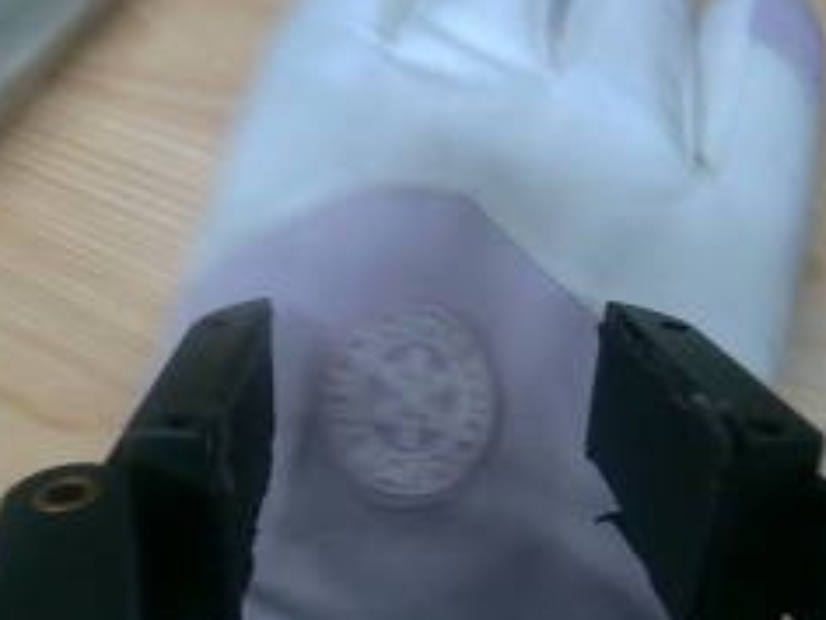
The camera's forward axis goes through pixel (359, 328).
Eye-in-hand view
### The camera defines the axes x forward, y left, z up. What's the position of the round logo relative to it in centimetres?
13.5, -0.9, -1.0

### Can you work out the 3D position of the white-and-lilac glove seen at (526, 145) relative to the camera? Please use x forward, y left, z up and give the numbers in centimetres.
15.7, -3.5, 3.8

